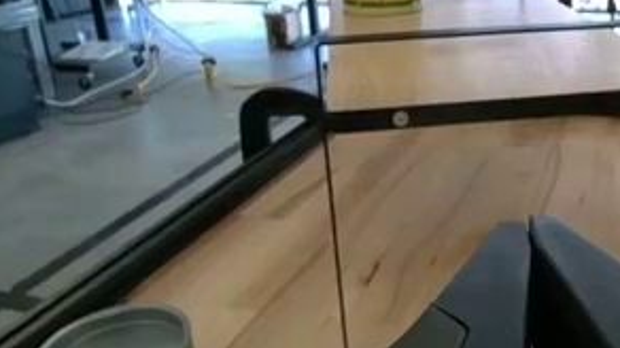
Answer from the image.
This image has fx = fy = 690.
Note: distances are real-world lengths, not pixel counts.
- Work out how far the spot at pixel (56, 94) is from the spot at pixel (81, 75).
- 0.16 metres
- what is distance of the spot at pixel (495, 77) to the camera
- 0.36 metres
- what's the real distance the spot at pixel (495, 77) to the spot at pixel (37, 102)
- 3.69 metres
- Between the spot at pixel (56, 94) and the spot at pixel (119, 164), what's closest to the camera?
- the spot at pixel (119, 164)
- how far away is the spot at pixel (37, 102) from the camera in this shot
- 3.75 metres
